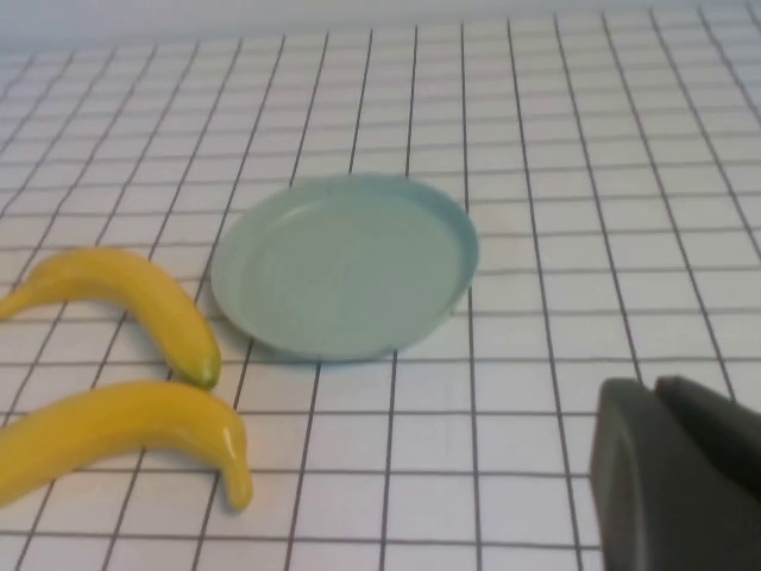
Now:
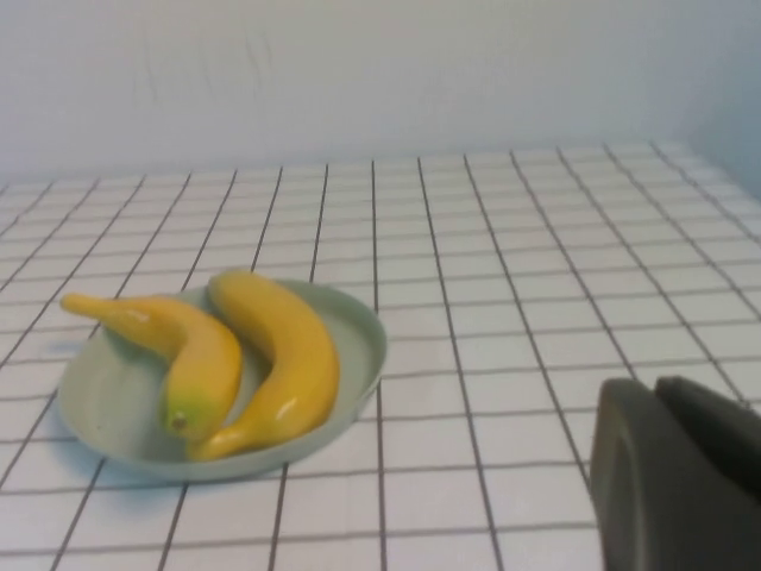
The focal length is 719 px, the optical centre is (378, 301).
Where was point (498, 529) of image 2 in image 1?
[564, 414]
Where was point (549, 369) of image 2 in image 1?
[619, 271]
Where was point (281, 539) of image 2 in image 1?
[396, 412]
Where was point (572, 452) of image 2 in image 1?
[630, 352]
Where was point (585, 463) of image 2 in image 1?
[640, 361]
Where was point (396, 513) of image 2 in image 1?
[484, 396]
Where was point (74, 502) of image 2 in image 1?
[236, 372]
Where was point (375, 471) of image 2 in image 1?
[467, 360]
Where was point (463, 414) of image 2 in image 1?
[540, 312]
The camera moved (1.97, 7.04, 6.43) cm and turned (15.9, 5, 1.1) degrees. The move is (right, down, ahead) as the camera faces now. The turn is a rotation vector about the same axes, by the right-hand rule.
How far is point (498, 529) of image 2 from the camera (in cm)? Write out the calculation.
Same point in image 1: (564, 414)
Lens distortion: small
Corrected for the turn = (564, 414) rotated by (-15.9, -5, -1.1) degrees = (515, 626)
Disparity in y = 626 - 529 = 97 px
Pixels from centre = 626 - 301 = 325 px
Depth = (focal length * move down - pixels from centre * move ahead) / disparity = (719 * 7.04 - 325 * 6.43) / 97 = (5061.76 - 2089.75) / 97 = 2972.01 / 97 = 30.6 cm
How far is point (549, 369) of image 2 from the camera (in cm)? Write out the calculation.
Same point in image 1: (619, 271)
Lens distortion: small
Corrected for the turn = (619, 271) rotated by (-15.9, -5, -1.1) degrees = (557, 468)
Disparity in y = 468 - 369 = 99 px
Pixels from centre = 468 - 301 = 167 px
Depth = (focal length * move down - pixels from centre * move ahead) / disparity = (719 * 7.04 - 167 * 6.43) / 99 = (5061.76 - 1073.81) / 99 = 3987.95 / 99 = 40.3 cm
